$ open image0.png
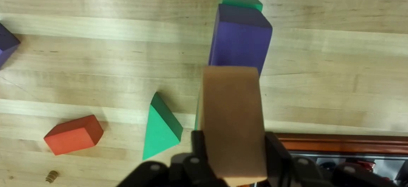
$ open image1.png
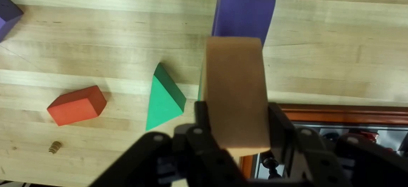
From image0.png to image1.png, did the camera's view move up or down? Down.
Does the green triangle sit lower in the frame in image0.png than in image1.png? Yes.
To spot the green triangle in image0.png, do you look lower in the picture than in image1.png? Yes.
